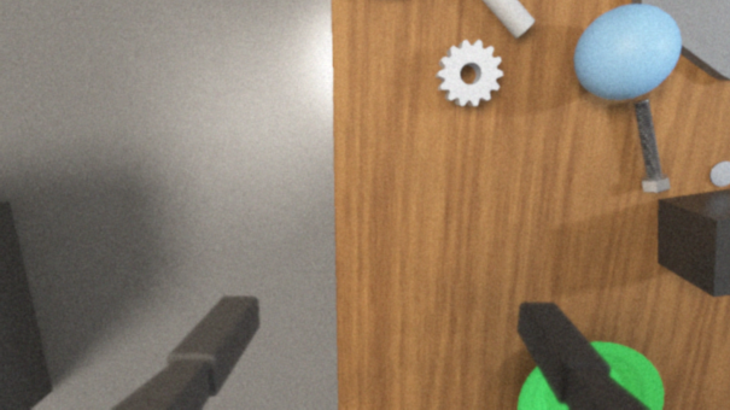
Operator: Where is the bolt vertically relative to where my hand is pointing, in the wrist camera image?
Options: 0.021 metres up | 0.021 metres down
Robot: 0.021 metres up
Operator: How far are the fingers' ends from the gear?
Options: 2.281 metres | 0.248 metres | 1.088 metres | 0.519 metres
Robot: 0.248 metres
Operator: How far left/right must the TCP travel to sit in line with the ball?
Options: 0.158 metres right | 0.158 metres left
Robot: 0.158 metres right
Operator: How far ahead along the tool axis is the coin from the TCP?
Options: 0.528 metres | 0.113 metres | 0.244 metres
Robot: 0.244 metres
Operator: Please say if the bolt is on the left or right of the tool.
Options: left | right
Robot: right
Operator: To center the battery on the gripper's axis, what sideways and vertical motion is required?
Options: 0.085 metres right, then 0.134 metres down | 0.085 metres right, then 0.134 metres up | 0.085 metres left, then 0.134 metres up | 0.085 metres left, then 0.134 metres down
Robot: 0.085 metres right, then 0.134 metres up
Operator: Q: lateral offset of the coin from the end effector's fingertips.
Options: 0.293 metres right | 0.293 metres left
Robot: 0.293 metres right
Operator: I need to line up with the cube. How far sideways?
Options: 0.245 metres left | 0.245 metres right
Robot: 0.245 metres right
